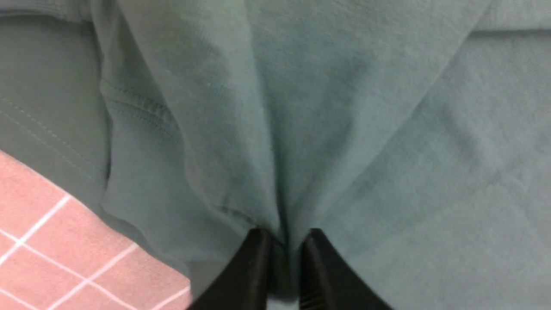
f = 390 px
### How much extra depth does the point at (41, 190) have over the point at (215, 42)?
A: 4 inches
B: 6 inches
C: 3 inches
C

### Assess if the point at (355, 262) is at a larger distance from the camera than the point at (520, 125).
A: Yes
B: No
A

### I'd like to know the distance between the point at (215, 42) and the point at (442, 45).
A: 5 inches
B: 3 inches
B

